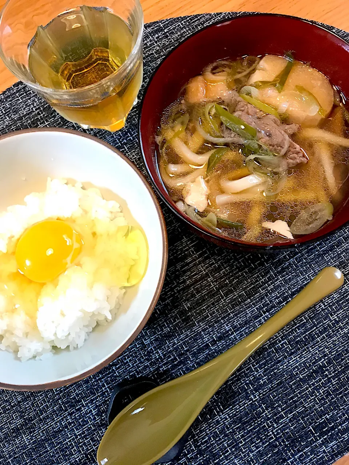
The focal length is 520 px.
Operator: Estimate the real-world distance between the raw egg yolk at pixel x=47, y=250 and the tofu piece at pixel x=197, y=194. In cm, please. Digits only.
Robot: 8.8
Operator: how far away is the spoon handle from the camera in this shot
In cm, please. Digits only.
Robot: 27.1
Operator: depth of the raw egg yolk
In cm, please. Digits only.
Robot: 28.6
